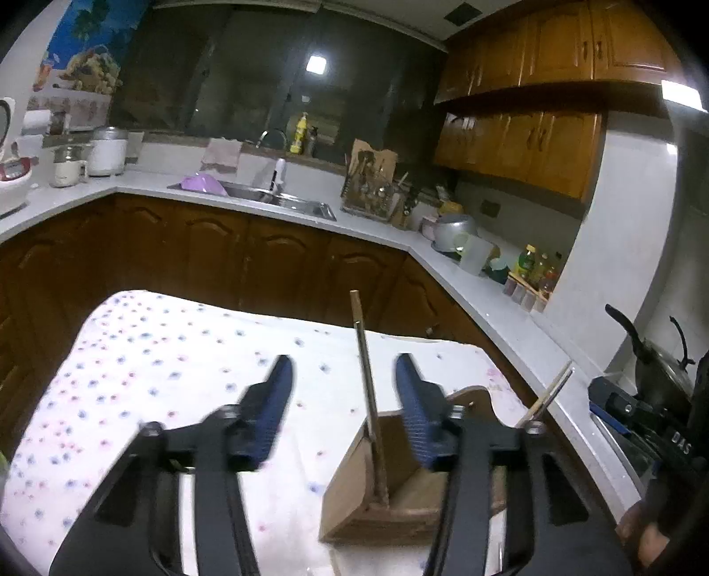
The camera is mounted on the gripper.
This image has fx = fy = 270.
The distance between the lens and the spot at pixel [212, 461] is 54 mm.
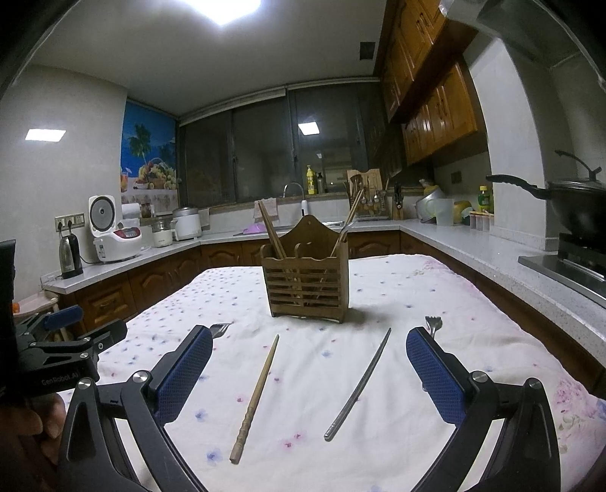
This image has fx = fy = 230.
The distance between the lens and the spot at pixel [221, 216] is 2144 mm.
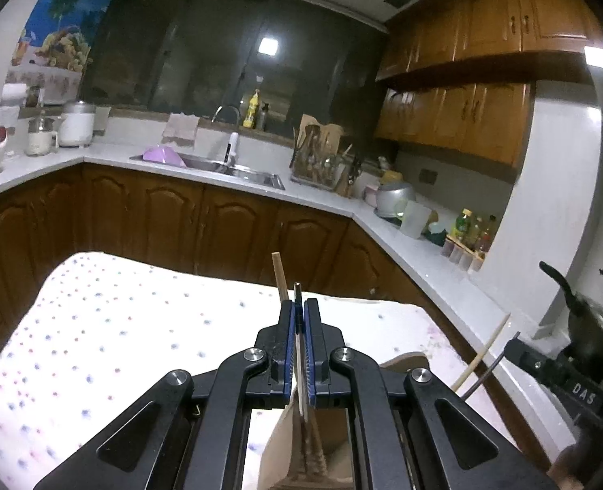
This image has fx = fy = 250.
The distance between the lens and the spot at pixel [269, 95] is 1513 mm.
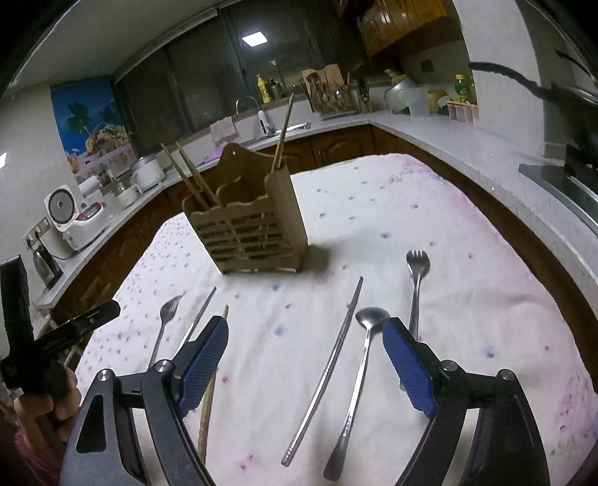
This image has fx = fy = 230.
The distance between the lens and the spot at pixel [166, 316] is 306 mm.
